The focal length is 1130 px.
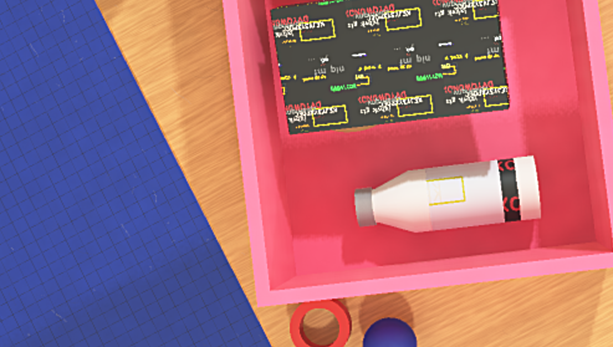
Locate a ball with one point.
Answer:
(389, 345)

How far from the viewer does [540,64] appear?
2.896 feet

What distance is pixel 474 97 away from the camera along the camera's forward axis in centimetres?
79.9

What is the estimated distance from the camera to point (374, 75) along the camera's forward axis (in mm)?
810

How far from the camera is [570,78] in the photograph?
879 millimetres

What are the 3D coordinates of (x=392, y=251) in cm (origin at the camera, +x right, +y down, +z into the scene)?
(6.9, 6.3, 90.1)

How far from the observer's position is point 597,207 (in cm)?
83.5

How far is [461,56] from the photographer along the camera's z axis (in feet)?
2.606

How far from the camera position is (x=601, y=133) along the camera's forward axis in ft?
2.500

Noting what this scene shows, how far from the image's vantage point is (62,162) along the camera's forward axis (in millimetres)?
1803
